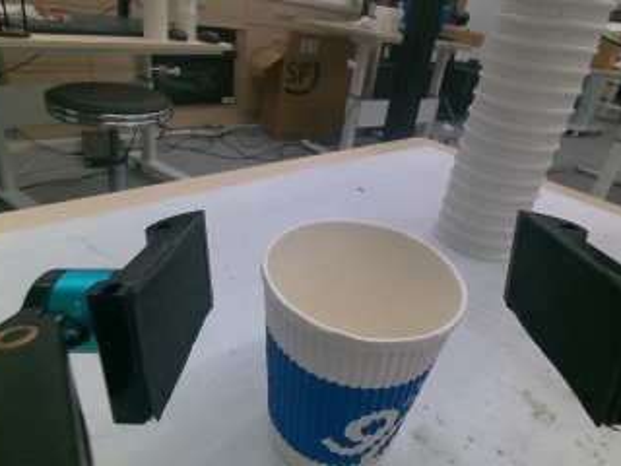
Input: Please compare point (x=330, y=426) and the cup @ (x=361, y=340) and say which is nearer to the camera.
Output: the cup @ (x=361, y=340)
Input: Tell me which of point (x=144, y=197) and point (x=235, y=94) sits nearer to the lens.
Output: point (x=144, y=197)
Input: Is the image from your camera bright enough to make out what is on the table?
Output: Yes, the scene is lit well enough to see the tabletop clearly.
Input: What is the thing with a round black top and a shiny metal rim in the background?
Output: It is a stool.
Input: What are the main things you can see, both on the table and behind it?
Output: Paper cup, stack of white cups, stool, cardboard box, desks, cables
